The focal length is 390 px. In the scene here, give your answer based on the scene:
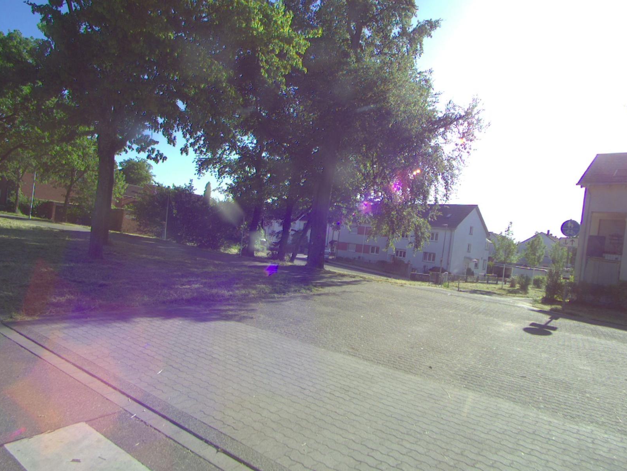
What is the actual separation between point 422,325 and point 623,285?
18.4 m

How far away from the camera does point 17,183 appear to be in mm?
39072

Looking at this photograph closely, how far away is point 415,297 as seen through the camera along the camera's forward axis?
42.6ft

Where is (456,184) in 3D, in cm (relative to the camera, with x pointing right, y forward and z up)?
(706, 1939, 244)

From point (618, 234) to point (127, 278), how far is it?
26.2 m

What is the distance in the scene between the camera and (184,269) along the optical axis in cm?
1125

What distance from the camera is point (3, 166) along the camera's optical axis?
25.8 meters

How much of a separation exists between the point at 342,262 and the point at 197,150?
4540 centimetres

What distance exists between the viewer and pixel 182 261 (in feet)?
46.0

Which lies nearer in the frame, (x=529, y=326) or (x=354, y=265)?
(x=529, y=326)

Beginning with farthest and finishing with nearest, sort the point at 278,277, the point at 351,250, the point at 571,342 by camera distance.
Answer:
1. the point at 351,250
2. the point at 278,277
3. the point at 571,342

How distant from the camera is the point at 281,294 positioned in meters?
9.84

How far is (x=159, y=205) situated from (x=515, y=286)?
128ft

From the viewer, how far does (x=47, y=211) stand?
43185 mm

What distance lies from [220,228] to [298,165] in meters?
13.7

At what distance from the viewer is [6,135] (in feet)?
72.1

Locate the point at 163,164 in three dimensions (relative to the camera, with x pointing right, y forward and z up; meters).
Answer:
(-4.88, 12.58, 2.23)

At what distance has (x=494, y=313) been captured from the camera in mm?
11489

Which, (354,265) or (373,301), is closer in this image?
(373,301)

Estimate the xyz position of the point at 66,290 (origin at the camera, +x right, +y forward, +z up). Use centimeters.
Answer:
(-424, 654, -90)

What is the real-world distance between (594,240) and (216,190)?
83.4ft

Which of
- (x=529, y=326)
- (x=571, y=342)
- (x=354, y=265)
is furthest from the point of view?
(x=354, y=265)

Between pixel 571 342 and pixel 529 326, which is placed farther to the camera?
pixel 529 326
